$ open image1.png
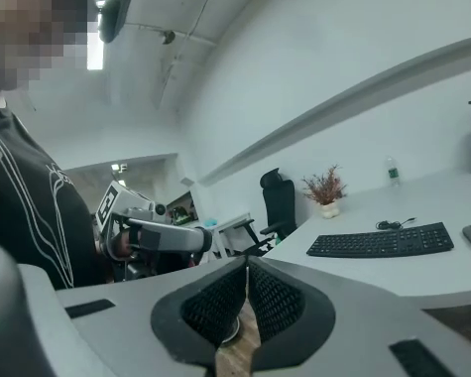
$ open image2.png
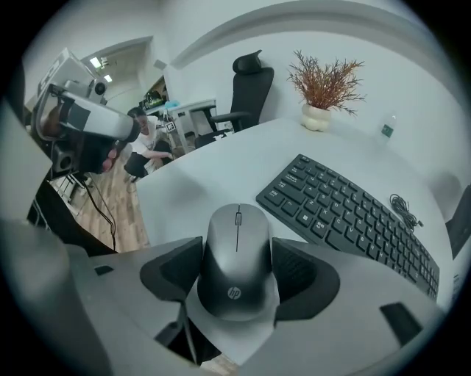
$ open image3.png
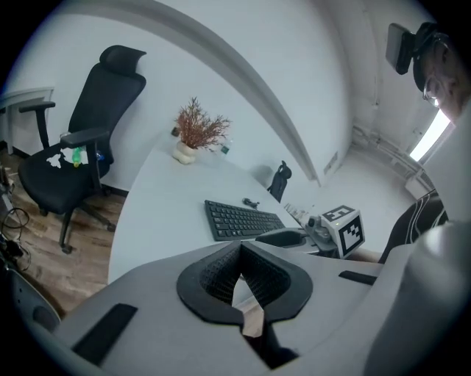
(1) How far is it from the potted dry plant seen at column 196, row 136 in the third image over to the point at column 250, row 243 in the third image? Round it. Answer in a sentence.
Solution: It's about 45cm.
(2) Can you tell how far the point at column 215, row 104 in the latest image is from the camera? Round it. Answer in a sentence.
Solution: I'd say 74cm.
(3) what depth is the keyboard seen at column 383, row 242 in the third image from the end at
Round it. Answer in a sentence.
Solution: That's 31cm.
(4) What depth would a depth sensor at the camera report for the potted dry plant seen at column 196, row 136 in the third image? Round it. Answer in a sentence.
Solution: That's 42cm.
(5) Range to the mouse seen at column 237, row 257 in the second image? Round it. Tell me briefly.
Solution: Maybe 8cm.
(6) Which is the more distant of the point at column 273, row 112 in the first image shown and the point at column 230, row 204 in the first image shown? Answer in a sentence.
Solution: The point at column 230, row 204 in the first image shown is further.
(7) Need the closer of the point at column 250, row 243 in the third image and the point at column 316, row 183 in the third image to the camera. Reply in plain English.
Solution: Closer: the point at column 250, row 243 in the third image
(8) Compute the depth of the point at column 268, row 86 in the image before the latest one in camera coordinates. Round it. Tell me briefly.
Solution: About 58cm from the camera.
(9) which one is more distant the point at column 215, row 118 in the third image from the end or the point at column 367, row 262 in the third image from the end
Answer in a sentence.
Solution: The point at column 215, row 118 in the third image from the end is deeper.
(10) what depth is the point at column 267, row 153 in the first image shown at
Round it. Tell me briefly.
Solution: Roughly 156cm.
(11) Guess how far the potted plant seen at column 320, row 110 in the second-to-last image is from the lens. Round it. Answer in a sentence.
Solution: Its depth is about 26cm.
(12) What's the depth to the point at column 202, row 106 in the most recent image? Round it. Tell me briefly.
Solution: 71cm from the camera.
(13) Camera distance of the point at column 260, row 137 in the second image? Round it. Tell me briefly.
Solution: 28cm from the camera.
